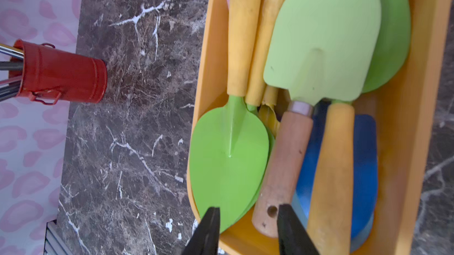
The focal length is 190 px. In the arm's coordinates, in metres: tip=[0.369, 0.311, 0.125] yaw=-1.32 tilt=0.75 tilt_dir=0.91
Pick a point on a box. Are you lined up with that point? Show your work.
Box: at (430, 90)
Going straight down, the gripper lands at: (271, 198)
Error right in the image ≈ 0.085 m
Error up in the image ≈ 0.062 m
Image right, in the arm's axes = (cos(yaw), sin(yaw)) = (cos(-1.32), sin(-1.32)) = (0.248, -0.969)
Image up, in the arm's axes = (-sin(yaw), cos(yaw)) = (0.969, 0.248)
Move = error right × image right + error up × image up = 0.085 × (0.248, -0.969) + 0.062 × (0.969, 0.248) = (0.081, -0.067) m
New position = tip + move = (0.369, 0.311) + (0.081, -0.067) = (0.450, 0.244) m
Length of the move = √(0.081² + (-0.067)²) = 0.105 m
Lined up (within 0.02 m)? 0.105 ≥ 0.02, so no
